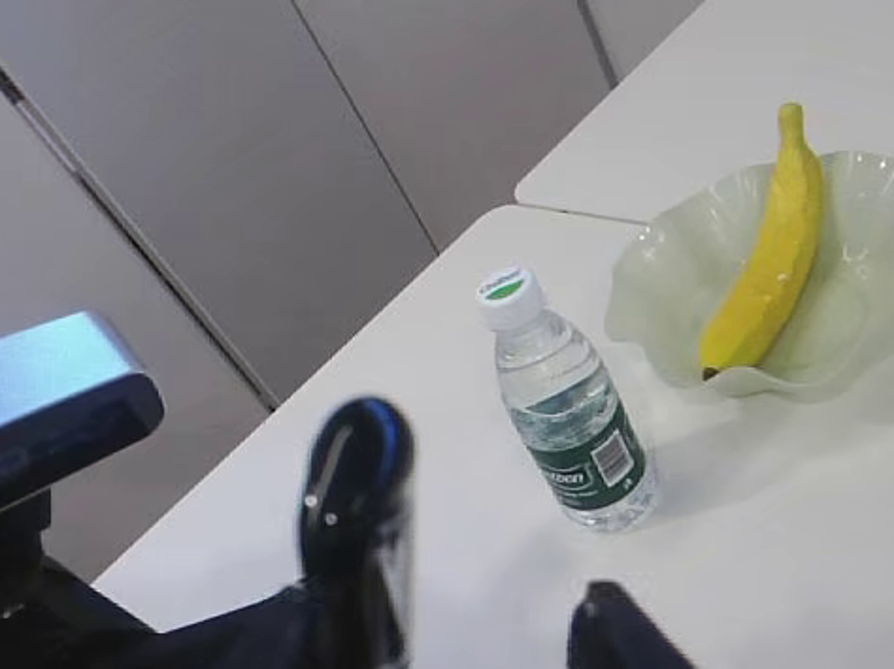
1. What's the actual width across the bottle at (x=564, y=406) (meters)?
~0.057 m.
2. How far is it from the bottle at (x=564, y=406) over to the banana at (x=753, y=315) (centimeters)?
~16.3 cm.
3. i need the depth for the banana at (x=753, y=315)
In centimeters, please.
~58.0 cm.
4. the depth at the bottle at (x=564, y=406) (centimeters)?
~49.7 cm.
